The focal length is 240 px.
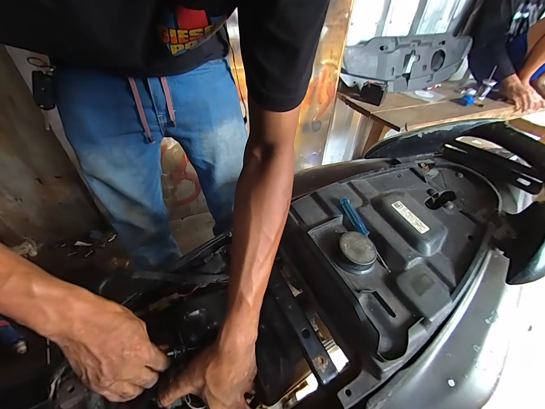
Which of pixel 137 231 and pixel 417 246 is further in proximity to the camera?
pixel 137 231

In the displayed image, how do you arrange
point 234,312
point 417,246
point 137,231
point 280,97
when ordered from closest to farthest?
point 280,97 < point 234,312 < point 417,246 < point 137,231

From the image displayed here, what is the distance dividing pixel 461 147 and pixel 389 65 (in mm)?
1064

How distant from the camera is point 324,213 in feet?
1.346

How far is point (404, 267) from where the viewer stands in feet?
1.159

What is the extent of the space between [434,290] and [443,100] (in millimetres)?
1437

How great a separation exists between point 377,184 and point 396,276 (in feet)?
0.563

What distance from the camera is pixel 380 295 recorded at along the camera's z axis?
0.327 m

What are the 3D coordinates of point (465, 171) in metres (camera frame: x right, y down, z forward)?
(0.349, -0.059, 0.440)

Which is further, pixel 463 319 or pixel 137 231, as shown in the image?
pixel 137 231

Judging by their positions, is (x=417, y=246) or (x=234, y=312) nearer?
(x=234, y=312)

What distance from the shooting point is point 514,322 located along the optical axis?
1079mm

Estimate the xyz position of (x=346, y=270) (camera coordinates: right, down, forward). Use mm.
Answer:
(105, 94, 346)

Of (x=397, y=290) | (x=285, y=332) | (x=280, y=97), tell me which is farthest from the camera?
(x=285, y=332)

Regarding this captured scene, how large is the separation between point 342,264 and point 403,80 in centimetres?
147.8

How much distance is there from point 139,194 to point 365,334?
1.765 ft

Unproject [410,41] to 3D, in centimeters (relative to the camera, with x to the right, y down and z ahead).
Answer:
(73.3, -86.6, 129.6)

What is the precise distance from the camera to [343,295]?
327 millimetres

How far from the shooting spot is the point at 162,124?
0.531 metres

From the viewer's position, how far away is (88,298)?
0.299 meters

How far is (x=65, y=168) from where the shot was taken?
99.8 cm

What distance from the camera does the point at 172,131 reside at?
549 mm

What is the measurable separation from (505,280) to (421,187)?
0.578 ft
